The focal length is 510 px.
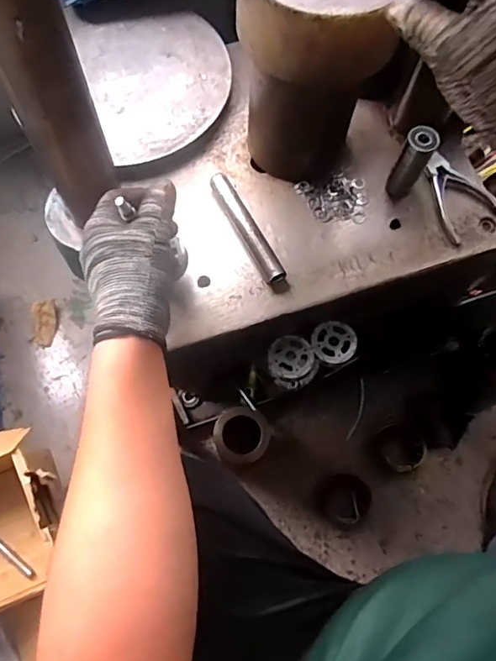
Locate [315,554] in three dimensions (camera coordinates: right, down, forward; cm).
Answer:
(11.4, 37.9, 85.4)

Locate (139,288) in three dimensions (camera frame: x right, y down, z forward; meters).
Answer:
(-0.081, -0.031, 0.376)

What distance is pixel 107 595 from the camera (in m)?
0.312

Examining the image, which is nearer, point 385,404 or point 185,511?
point 185,511

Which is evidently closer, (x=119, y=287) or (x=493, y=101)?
(x=493, y=101)

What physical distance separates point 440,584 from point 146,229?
37.3 cm

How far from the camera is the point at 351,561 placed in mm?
853

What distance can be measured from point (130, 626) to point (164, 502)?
7.9 cm

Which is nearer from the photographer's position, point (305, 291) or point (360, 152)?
point (305, 291)

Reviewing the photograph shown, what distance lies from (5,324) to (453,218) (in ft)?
2.672

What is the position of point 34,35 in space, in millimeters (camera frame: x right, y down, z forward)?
(-147, -202, 346)

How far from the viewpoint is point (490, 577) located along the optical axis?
1.349ft

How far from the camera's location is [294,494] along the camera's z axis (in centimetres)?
88.7

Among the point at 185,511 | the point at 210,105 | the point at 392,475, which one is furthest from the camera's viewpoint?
the point at 392,475

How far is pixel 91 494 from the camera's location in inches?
13.53

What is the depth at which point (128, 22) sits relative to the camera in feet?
2.110

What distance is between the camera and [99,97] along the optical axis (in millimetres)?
595

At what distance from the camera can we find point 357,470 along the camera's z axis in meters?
0.885

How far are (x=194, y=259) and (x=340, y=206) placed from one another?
176 mm

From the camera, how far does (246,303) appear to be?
1.754 feet

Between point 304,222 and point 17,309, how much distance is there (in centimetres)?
66.7

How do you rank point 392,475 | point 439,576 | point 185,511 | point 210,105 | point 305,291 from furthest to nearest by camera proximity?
point 392,475 > point 210,105 > point 305,291 > point 439,576 > point 185,511

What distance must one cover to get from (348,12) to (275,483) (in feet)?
2.354
